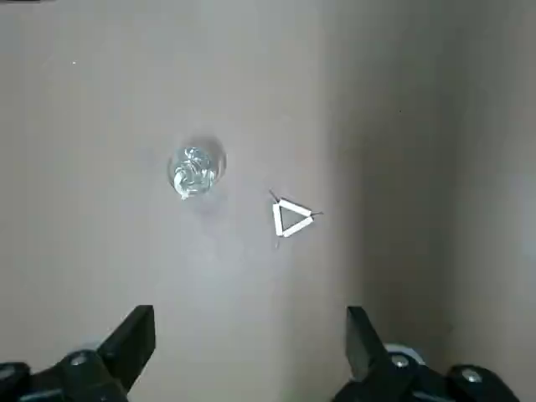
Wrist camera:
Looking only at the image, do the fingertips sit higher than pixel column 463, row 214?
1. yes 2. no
2
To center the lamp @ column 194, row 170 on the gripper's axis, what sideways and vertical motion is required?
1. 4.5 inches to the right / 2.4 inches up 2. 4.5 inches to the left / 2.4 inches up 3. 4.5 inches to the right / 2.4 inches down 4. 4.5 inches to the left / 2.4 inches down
2
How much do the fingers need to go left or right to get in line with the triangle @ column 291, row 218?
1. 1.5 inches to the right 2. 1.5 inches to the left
1
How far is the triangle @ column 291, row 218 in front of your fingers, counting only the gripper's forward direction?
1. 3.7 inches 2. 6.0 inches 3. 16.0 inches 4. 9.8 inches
3
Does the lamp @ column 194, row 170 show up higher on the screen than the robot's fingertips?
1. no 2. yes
2
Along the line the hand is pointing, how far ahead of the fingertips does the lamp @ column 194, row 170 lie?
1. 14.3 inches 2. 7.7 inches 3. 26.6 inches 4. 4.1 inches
1
